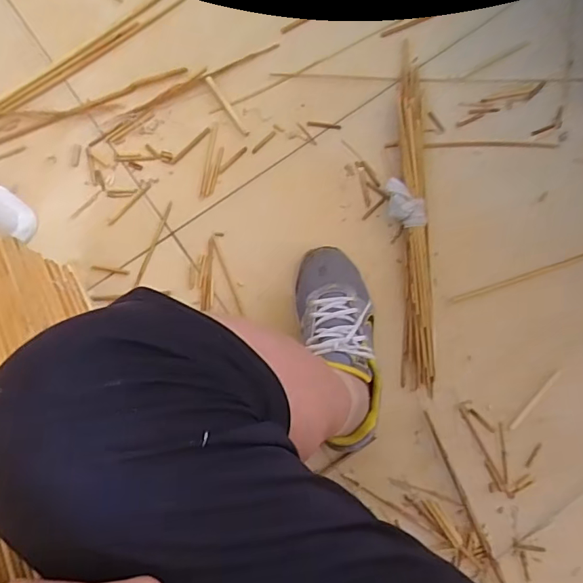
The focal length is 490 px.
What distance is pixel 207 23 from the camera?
2.100 feet

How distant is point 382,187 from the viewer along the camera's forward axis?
0.65m

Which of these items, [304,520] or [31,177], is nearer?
[304,520]

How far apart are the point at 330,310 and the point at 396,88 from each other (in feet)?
1.02

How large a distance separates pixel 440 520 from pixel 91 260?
563 mm

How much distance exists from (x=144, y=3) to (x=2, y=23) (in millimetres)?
183

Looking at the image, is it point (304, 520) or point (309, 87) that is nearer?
point (304, 520)

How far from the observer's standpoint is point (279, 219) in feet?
2.10

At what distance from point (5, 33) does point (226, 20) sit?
0.28m

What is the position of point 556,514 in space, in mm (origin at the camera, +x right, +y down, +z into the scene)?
(370, 311, 687)

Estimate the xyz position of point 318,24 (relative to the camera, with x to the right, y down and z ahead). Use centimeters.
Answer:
(3.6, -35.0, 64.5)

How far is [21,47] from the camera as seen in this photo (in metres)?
0.63

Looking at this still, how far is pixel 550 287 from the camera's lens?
120.1cm

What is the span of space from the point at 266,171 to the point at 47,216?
28.5 cm

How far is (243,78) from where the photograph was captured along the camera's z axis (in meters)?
0.64

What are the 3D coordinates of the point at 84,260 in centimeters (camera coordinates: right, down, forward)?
(-26.4, -3.9, 62.7)

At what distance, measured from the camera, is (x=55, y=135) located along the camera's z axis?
24.75 inches

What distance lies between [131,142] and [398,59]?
36.7 centimetres

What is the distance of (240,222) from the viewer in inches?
25.17

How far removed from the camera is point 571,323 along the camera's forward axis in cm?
112.5
